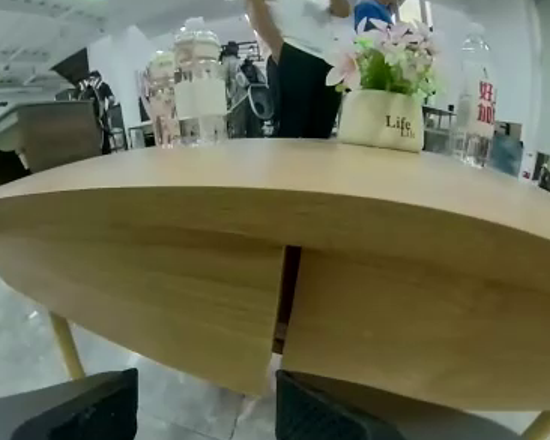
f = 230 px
Question: What's the distance from my viewpoint to the flower pot located at (385,102)?
Answer: ~0.297m

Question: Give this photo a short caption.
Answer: Wooden table with flowers and bottles

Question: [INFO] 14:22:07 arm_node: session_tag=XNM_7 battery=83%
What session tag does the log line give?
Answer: The session tag is XNM_7.

Question: Estimate depth: point (217,117).
Answer: ~0.335m

Question: Can you tell how far point (74,347) is from the camera?
Answer: ~0.294m

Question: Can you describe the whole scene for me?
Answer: A light wooden table with a curved edge is seen from low down, with potted flowers and clear plastic bottles on top. People are standing behind it in a bright indoor room with more furniture and equipment in the background. Two dark gripper fingers show at the bottom of the view.

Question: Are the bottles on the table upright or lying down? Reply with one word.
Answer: Upright

Question: What distance is point (236,415) from the camera at?
Answer: ~0.332m

